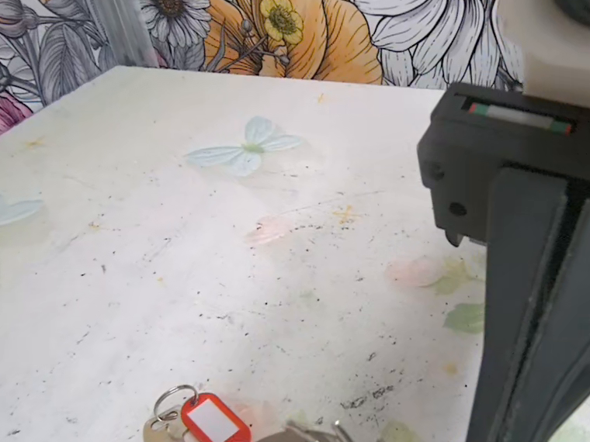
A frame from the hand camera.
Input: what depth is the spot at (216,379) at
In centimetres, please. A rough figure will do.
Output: Around 33 centimetres.
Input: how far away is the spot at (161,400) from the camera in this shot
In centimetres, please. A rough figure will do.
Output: Estimated at 31 centimetres.
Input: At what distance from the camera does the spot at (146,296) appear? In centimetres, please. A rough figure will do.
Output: It's about 41 centimetres away.
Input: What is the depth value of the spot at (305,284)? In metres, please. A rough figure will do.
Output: Looks like 0.39 metres.
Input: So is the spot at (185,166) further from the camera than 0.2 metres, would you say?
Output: Yes.
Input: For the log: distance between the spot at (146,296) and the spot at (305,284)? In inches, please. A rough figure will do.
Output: I'd say 5 inches.
